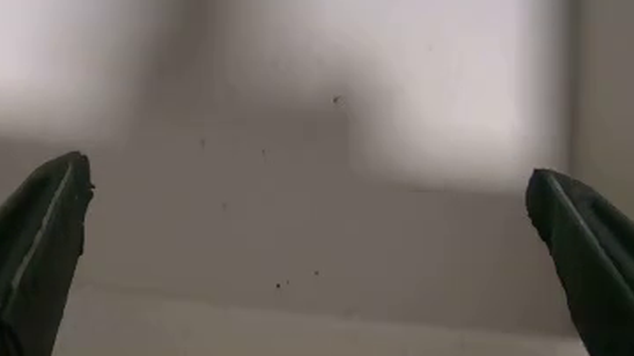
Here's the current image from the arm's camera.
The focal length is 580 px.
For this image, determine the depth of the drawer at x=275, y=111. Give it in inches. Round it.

about 11 inches

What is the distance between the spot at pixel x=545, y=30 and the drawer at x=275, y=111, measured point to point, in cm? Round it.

about 14 centimeters

